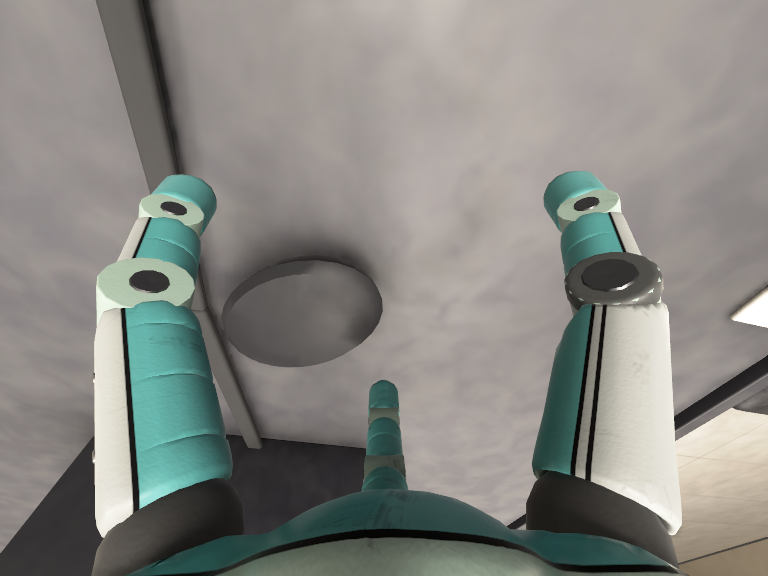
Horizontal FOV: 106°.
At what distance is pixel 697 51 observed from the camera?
136mm

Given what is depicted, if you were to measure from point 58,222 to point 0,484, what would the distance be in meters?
0.507

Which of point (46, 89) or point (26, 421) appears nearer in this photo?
point (46, 89)

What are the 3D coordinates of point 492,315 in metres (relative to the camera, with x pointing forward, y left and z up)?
(0.232, -0.087, -0.022)

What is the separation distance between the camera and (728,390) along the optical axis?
288mm

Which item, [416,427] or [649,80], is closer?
[649,80]

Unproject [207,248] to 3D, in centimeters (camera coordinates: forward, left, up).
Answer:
(19.2, 11.7, 2.6)

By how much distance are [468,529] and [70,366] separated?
14.73 inches

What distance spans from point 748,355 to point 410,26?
39.6 cm

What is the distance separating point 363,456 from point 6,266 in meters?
0.354

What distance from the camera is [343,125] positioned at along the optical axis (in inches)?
5.96

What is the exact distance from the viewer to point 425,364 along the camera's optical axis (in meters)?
0.266

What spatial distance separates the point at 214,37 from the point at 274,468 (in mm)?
365

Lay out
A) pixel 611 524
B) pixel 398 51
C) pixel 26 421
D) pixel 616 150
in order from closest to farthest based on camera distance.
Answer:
pixel 611 524, pixel 398 51, pixel 616 150, pixel 26 421

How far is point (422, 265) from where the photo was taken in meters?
0.203

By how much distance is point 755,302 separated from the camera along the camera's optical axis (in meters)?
0.222

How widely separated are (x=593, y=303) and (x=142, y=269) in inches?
4.07

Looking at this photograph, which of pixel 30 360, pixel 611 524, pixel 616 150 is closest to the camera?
pixel 611 524

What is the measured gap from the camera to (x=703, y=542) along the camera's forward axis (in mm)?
3467

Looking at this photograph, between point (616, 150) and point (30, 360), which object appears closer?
point (616, 150)

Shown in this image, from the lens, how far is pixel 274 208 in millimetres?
177

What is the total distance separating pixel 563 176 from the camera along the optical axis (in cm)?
10.5

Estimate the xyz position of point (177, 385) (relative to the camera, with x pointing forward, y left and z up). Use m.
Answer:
(0.053, 0.038, -0.018)
